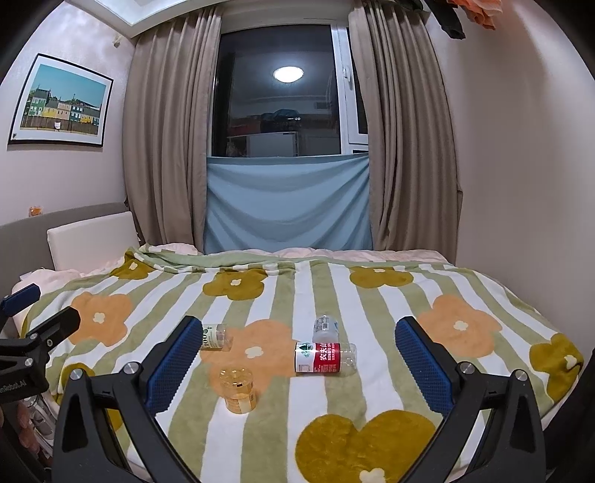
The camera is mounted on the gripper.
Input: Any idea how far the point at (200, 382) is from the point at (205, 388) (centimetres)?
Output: 2.0 centimetres
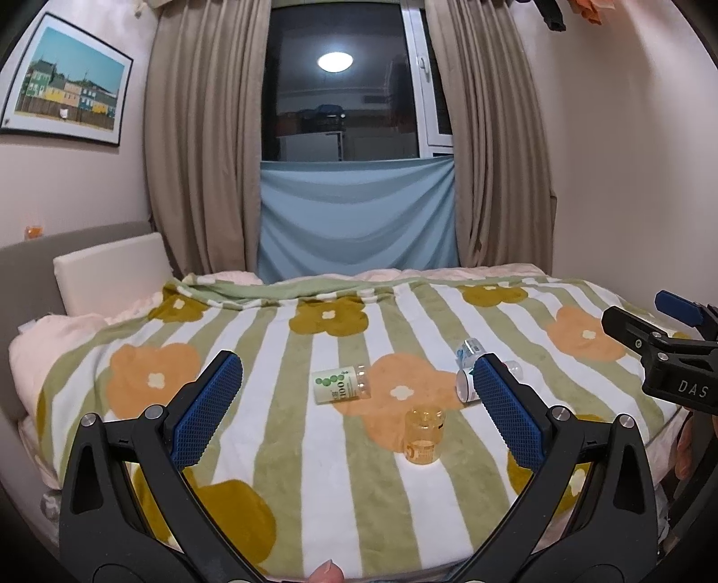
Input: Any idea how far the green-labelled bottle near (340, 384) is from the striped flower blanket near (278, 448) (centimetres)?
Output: 16.7 centimetres
